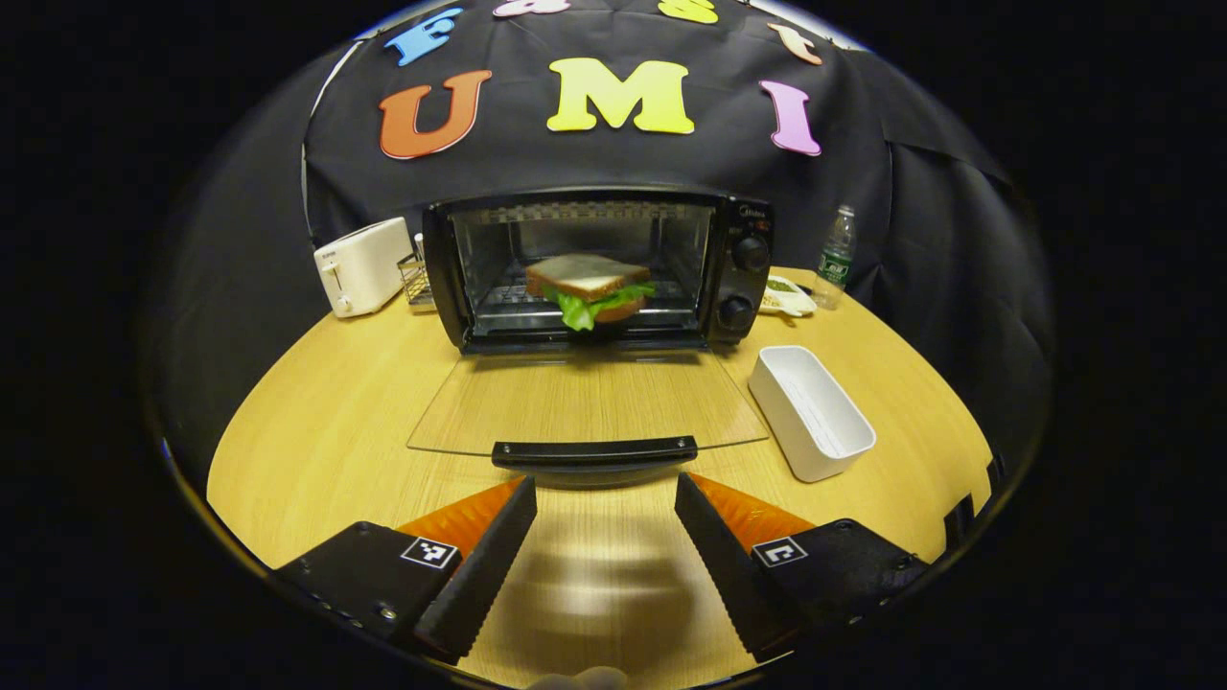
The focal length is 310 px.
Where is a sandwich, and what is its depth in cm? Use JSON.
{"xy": [598, 288], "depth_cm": 26.6}
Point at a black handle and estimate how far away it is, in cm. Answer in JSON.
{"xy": [594, 456], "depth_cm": 17.7}
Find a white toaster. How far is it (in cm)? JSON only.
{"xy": [356, 260], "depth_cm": 32.9}
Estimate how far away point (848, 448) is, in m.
0.18
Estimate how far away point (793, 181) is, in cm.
53.6
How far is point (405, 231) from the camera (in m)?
0.45
